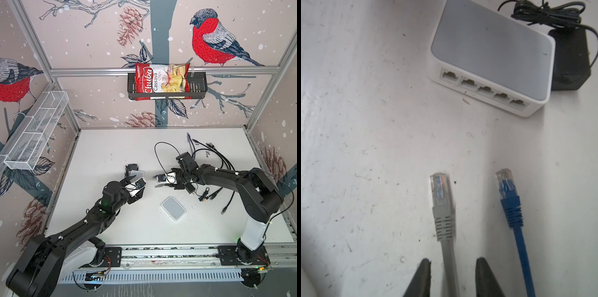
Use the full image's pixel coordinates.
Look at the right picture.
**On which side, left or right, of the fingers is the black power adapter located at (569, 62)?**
I'd say right.

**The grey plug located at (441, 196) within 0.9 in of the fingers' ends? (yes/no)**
No

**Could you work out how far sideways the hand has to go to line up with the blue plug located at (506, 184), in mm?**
46 mm to the right or so.

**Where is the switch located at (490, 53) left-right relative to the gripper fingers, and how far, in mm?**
Best guess: 31 mm to the right.

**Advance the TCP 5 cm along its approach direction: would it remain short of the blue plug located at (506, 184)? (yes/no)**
Yes

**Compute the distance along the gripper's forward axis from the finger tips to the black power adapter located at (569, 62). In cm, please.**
I'd say 12.9 cm.

